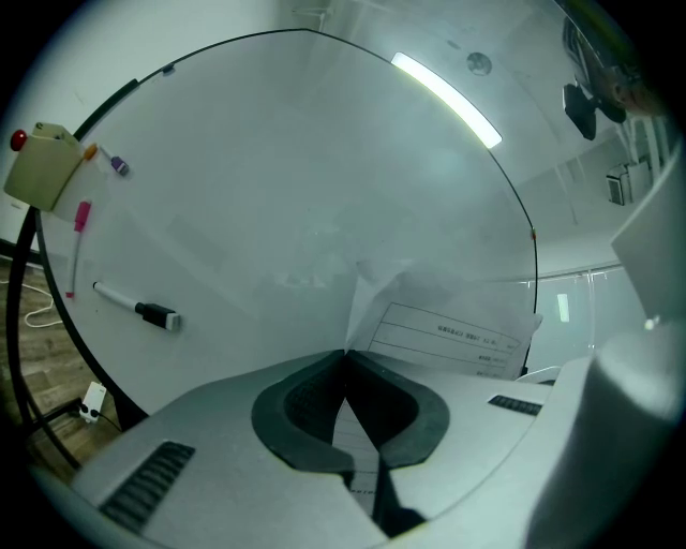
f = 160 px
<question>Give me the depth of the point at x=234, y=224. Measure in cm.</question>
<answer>11.6 cm</answer>
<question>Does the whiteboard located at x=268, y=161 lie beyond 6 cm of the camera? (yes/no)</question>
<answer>Yes</answer>
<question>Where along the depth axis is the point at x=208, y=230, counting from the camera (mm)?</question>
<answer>109 mm</answer>
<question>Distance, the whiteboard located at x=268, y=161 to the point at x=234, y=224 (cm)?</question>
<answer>7.1 cm</answer>
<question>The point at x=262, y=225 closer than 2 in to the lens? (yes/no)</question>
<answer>No</answer>
